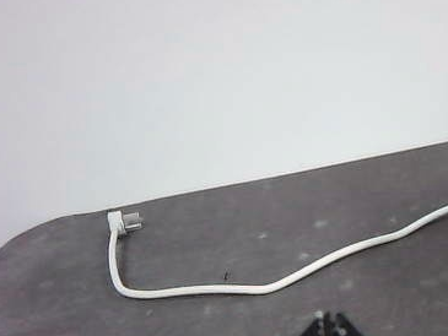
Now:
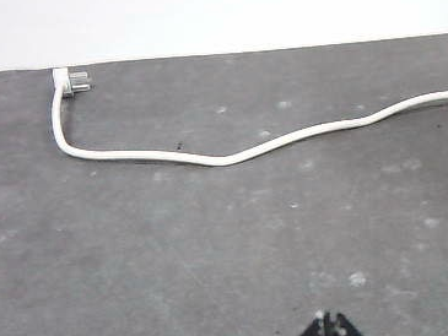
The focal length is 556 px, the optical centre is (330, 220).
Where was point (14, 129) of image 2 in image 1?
[74, 274]
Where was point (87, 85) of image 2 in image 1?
[139, 224]
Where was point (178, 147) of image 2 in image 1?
[225, 278]
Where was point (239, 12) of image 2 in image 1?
[272, 141]
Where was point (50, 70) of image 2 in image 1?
[105, 212]
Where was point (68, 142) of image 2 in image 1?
[124, 283]
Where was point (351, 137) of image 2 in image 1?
[387, 252]
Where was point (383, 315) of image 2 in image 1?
out of view
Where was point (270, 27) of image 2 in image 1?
[301, 151]
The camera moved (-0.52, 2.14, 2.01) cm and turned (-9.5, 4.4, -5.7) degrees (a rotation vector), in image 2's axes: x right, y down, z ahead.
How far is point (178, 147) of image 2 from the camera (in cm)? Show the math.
Same point in image 1: (225, 278)
Lens distortion: small
Without the rotation = (225, 278) rotated by (9.5, -4.4, 5.7) degrees = (180, 173)
Disparity in y = 173 - 147 = 26 px
Pixels from centre = 173 - 220 = -47 px
Depth = (focal length × move down - pixels from centre × move ahead) / disparity = (556 × 2.14 - (-47) × 2.01) / 26 = (1189.84 - (-94.47)) / 26 = 1284.31 / 26 = 49.4 cm
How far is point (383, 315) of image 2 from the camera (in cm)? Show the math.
Same point in image 1: out of view, so can't triangulate
Depth by eye ≈ 29.8 cm
